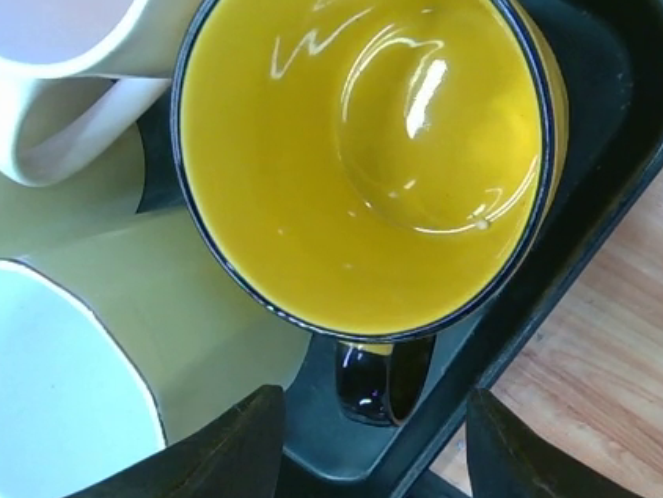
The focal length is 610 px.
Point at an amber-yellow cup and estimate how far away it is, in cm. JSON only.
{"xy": [369, 102], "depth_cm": 19.2}
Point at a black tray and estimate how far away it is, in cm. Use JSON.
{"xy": [615, 24], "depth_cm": 17.8}
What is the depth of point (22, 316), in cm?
17.3
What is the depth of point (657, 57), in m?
0.167
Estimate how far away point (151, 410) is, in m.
0.139
